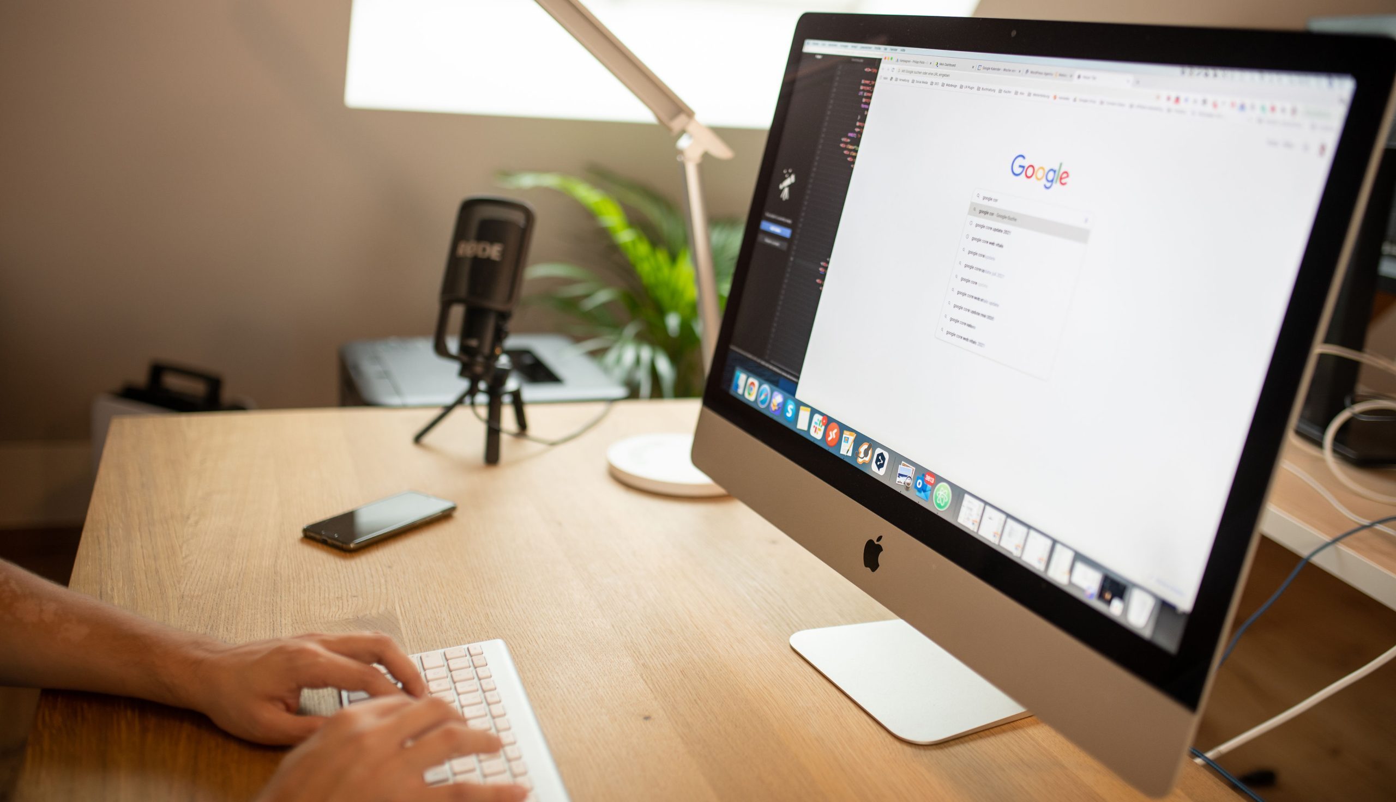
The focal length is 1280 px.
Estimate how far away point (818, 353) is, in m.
1.12
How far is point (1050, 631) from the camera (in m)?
0.92
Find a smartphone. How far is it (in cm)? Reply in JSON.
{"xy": [379, 521], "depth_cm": 125.3}
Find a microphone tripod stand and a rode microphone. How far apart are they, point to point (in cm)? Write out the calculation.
Microphone tripod stand: at (496, 398), depth ~ 144.7 cm
Rode microphone: at (485, 304), depth ~ 142.0 cm
Gap in the image plane ~ 10.4 cm
Depth gap = 144.7 - 142.0 = 2.7 cm
Total distance = sqrt(gap in the image plane**2 + depth gap**2) = sqrt(10.4**2 + 2.7**2) = 10.7 cm
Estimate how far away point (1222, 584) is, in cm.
83.6
